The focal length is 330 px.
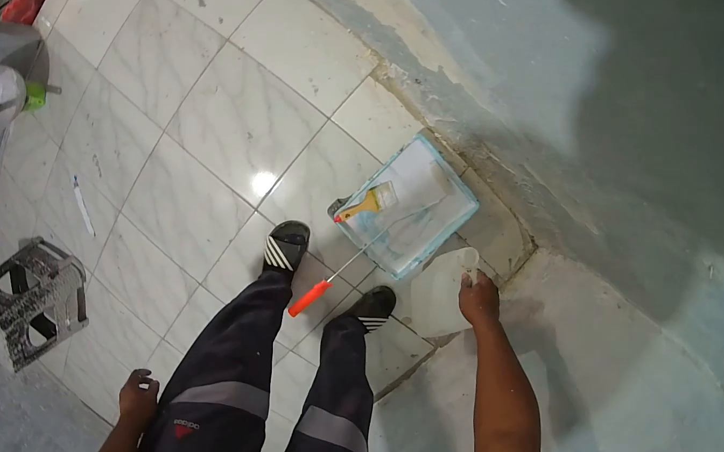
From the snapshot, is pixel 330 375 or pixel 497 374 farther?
pixel 330 375

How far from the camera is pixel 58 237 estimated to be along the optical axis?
0.94 metres

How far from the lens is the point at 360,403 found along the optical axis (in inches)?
27.90

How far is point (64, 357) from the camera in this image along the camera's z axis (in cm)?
111.2

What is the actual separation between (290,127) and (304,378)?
895 millimetres

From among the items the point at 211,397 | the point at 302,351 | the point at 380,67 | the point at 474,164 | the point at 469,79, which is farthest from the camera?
the point at 302,351

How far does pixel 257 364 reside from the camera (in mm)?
667

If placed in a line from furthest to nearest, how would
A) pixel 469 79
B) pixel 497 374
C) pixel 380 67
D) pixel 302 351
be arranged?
pixel 302 351 > pixel 380 67 > pixel 469 79 > pixel 497 374

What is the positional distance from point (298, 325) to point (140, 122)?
876 millimetres

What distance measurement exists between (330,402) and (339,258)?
0.45 meters

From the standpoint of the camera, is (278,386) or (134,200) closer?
(134,200)

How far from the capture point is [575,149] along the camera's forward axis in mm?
429

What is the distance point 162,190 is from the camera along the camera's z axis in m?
0.94

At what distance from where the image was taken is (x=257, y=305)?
2.675 feet

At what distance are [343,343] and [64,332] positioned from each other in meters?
1.16

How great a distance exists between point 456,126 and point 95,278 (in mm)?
1431

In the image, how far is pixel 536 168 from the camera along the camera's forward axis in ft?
2.19

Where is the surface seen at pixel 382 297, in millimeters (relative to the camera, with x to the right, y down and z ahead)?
(69, 231, 1065)

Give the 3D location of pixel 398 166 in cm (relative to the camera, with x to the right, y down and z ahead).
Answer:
(10.2, -16.5, 91.6)

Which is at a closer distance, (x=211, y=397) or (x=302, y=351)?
(x=211, y=397)

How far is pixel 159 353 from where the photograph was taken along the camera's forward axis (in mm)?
1102

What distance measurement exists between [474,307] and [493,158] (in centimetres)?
47.5

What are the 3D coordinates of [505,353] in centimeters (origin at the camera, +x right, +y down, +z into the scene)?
(23.7, 20.8, 48.0)
